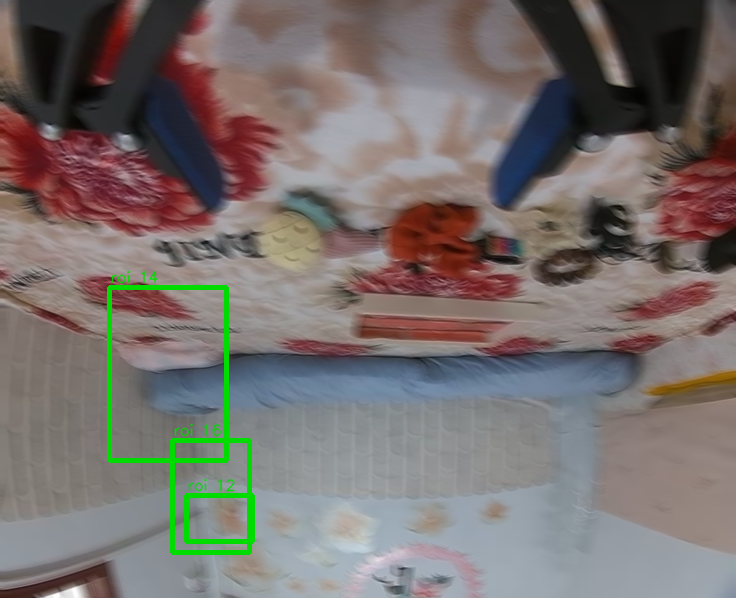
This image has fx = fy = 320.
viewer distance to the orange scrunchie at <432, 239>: 26 centimeters
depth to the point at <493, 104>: 15 centimeters
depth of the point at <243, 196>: 25 centimeters
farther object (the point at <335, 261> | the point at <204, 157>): the point at <335, 261>
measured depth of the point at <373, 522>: 126 centimeters
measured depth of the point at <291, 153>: 21 centimeters
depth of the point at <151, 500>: 93 centimeters
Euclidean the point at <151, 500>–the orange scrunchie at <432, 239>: 149 centimeters
